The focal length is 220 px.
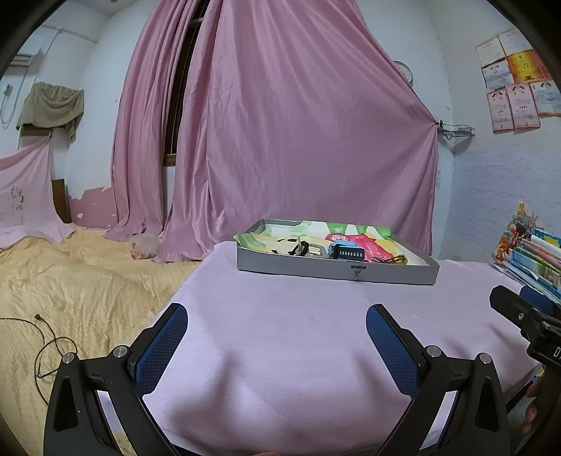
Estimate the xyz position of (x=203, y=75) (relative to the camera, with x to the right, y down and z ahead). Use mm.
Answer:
(-437, -992, 925)

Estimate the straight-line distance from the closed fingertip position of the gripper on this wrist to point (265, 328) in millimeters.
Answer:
88

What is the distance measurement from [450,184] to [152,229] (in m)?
2.157

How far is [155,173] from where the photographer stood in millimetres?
1220

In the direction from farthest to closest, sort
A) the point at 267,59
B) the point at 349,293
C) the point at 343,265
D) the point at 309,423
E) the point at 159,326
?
the point at 267,59 → the point at 343,265 → the point at 349,293 → the point at 309,423 → the point at 159,326

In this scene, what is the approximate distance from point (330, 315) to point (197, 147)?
1.129m

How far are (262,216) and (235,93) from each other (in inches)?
28.16

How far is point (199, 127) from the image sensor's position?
103.0 centimetres

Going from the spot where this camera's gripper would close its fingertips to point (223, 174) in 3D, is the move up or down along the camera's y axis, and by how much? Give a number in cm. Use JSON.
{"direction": "up", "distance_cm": 39.7}

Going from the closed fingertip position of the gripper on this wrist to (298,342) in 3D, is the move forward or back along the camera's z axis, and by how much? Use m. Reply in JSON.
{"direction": "forward", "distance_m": 0.056}

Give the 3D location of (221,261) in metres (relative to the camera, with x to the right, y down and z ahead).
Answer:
(-0.093, 0.028, 0.351)

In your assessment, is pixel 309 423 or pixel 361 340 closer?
pixel 309 423

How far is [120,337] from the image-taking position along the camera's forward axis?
424 millimetres

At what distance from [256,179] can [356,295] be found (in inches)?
36.78

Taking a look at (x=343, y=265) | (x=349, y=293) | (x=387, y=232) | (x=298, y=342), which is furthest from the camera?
(x=387, y=232)

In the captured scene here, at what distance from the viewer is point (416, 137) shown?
995 millimetres

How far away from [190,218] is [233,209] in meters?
0.231

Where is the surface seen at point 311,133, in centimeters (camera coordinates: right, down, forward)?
(18.4, -60.5, 105.6)

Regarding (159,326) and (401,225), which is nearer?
(159,326)

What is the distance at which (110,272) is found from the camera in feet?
2.426

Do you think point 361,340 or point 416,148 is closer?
point 361,340

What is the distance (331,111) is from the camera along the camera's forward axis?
1018mm

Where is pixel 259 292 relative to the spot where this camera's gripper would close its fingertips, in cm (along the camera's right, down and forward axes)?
(-2.2, 2.6, 13.9)

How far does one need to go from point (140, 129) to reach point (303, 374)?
166.5cm

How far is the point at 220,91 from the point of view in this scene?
3.088 feet

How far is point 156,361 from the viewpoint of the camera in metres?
0.069

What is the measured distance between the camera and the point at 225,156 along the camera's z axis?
1036 millimetres
